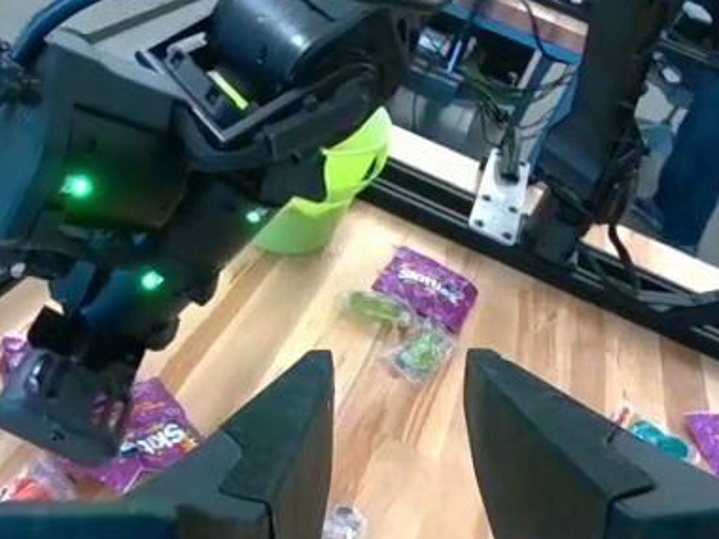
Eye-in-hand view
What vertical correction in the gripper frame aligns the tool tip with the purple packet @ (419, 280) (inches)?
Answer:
In the gripper's frame, the vertical correction needed to align with the purple packet @ (419, 280) is 5.4 in down.
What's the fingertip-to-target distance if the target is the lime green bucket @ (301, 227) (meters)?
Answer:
I estimate 0.411 m.
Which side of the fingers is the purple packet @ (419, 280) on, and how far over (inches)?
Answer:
Best guess: 2.0 in to the right.
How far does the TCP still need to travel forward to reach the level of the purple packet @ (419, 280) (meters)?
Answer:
0.417 m in the pointing direction.
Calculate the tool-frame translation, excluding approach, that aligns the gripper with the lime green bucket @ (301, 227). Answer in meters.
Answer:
Go 0.052 m to the left and 0.084 m down.
